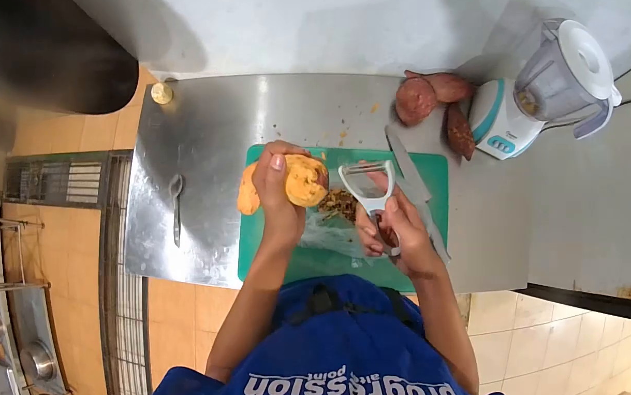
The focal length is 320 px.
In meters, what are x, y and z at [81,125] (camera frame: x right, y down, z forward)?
(-1.473, -0.457, 1.583)

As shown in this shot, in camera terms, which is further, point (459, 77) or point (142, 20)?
point (459, 77)

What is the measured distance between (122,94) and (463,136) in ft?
2.365

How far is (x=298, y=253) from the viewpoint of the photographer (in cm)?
67.3

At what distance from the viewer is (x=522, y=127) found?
55.6 centimetres

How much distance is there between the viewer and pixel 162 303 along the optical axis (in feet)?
4.777

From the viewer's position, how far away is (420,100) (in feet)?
2.034

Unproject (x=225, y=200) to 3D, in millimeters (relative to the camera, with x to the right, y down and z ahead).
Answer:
(-204, 8, 700)

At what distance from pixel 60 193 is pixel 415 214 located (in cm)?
221.5

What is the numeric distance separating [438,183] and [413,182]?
0.199ft

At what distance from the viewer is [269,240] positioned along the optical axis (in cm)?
40.8

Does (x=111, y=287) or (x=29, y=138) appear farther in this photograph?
(x=29, y=138)

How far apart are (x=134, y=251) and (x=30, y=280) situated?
5.622 ft

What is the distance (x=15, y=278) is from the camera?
154.5 centimetres

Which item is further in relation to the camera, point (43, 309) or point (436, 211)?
point (43, 309)

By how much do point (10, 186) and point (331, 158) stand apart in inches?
105.22

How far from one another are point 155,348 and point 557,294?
5.916ft

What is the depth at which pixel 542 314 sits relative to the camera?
139.2 centimetres

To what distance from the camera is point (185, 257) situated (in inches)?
26.90

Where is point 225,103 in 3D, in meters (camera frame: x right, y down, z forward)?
(-0.218, -0.233, 0.738)

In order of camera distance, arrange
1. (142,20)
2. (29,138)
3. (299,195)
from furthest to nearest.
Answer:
(29,138) → (142,20) → (299,195)

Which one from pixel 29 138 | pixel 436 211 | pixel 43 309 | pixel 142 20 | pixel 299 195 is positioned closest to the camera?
pixel 299 195

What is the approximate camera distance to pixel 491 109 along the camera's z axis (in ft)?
1.918
